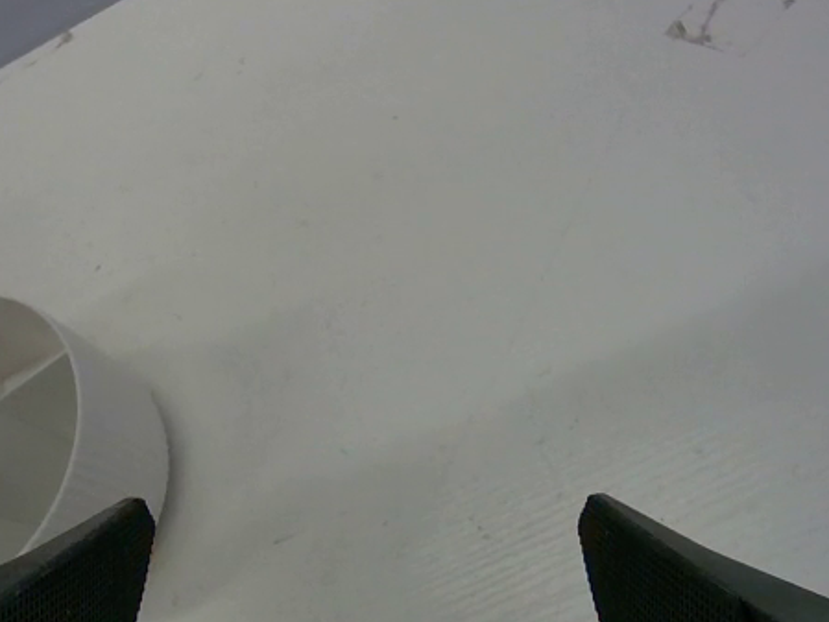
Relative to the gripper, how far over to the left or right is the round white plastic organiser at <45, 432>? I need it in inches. 5.9 in to the left, more or less.
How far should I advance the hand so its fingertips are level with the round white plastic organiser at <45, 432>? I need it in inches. 4.9 in along the approach axis.
